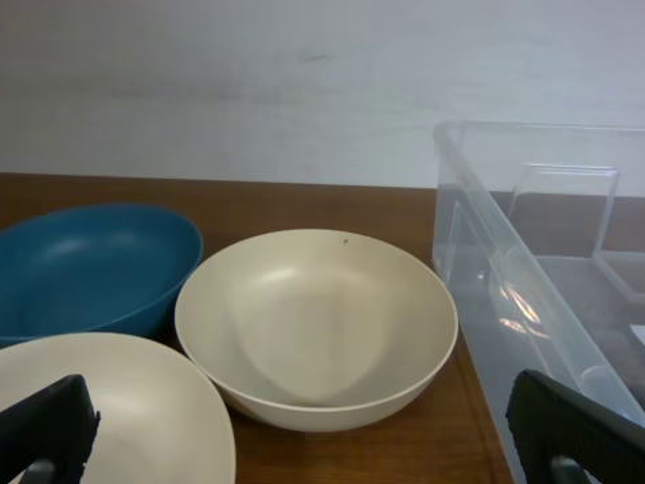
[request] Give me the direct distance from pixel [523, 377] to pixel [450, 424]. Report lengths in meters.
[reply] 0.219 metres.
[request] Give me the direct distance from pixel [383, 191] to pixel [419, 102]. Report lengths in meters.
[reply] 0.125 metres.
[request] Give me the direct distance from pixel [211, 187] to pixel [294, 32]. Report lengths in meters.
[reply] 0.230 metres.
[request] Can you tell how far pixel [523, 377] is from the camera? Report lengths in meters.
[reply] 0.093 metres.
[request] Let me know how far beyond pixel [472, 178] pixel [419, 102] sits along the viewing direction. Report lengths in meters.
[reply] 0.323 metres.
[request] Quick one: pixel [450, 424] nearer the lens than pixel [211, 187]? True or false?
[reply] True.
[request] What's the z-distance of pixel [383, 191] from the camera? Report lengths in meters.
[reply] 0.612 metres.
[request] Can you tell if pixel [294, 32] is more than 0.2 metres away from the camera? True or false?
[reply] True.
